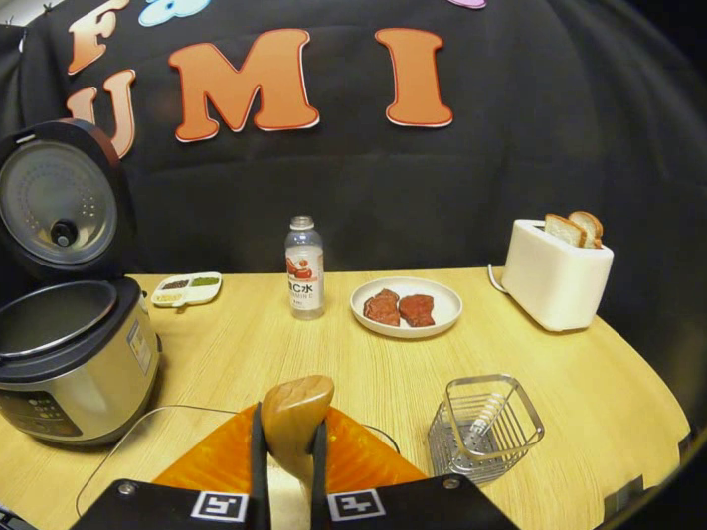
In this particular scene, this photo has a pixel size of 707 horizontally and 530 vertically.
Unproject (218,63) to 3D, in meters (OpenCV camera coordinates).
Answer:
(-0.295, -0.567, 0.576)

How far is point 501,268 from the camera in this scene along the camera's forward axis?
765 mm

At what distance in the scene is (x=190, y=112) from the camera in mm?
627

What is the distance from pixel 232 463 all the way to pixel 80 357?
0.246 meters

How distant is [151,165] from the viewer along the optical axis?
67.7 cm

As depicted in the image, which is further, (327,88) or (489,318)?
(327,88)

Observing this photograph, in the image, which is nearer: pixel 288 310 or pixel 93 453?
pixel 93 453

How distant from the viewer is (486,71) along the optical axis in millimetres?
604

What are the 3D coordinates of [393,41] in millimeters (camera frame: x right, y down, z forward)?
(134, -595, 577)

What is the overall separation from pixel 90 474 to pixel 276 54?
0.936 m

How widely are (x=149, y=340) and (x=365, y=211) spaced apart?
56.5 centimetres

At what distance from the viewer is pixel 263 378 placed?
0.400 m

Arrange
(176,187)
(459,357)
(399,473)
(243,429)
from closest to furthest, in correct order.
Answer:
(399,473), (243,429), (459,357), (176,187)

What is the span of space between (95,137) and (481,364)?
1.964 ft

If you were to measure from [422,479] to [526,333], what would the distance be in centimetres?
49.6

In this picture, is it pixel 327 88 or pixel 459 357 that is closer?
pixel 459 357

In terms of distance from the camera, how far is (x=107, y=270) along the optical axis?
34.9 centimetres

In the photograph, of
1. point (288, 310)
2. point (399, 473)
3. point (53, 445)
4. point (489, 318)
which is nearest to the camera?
point (399, 473)

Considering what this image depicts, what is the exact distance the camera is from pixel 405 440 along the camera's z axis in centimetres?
29.4

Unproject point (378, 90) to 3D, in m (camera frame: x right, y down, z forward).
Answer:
(0.080, -0.449, 0.633)

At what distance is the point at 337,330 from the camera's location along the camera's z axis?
52.7cm

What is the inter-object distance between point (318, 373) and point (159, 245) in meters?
0.656

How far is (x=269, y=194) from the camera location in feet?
2.381
